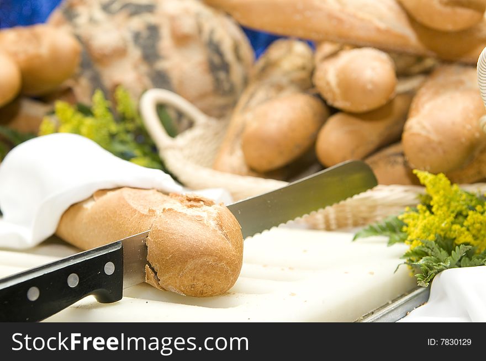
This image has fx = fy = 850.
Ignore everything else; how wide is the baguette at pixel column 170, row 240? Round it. The baguette at pixel column 170, row 240: about 0.07 m.
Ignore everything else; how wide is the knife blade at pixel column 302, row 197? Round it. The knife blade at pixel column 302, row 197: about 0.03 m.
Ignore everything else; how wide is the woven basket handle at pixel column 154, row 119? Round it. The woven basket handle at pixel column 154, row 119: about 0.08 m.
